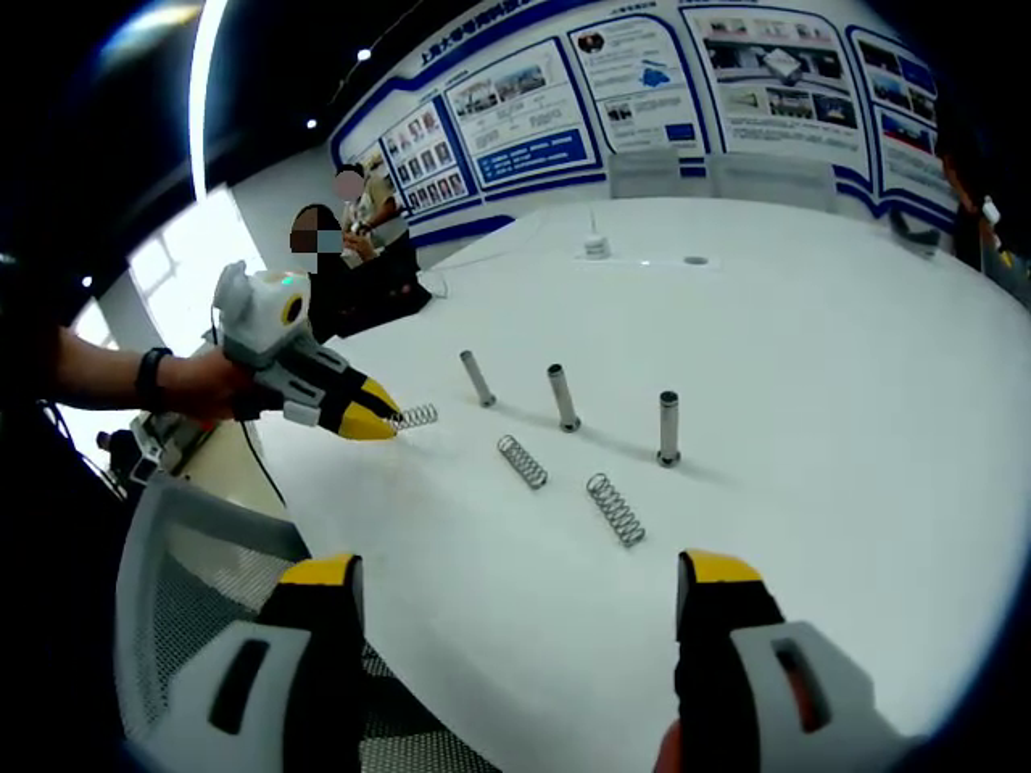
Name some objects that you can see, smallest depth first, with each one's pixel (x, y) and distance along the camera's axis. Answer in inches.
- metal rod: [667, 454], 8.3 in
- metal rod: [569, 421], 10.4 in
- metal rod: [487, 398], 12.6 in
- gray mesh chair: [653, 173], 60.0 in
- wall information board: [419, 150], 100.9 in

